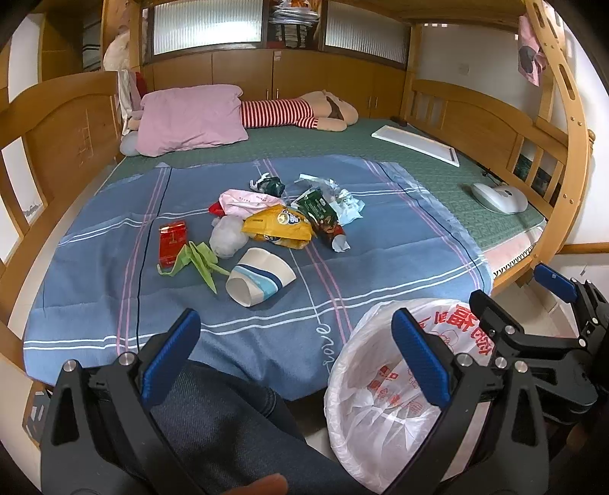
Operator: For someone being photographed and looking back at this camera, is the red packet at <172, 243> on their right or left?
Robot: Right
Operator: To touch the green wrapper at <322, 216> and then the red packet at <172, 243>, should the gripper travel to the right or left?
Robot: Left
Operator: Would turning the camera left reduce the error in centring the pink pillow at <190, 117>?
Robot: Yes
